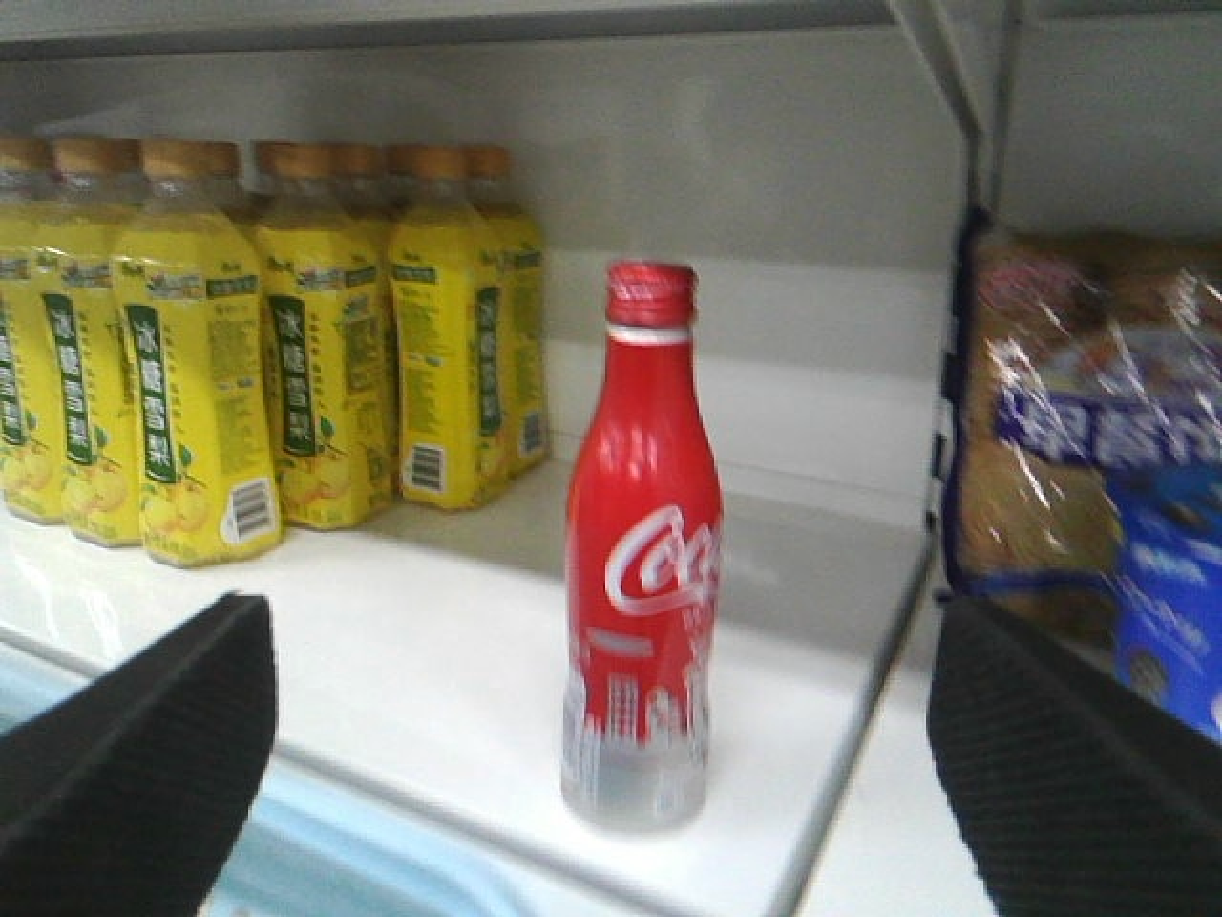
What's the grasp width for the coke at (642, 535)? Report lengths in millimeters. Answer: 48 mm
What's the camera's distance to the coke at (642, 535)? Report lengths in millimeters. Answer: 285 mm
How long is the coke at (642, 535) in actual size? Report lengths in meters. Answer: 0.186 m
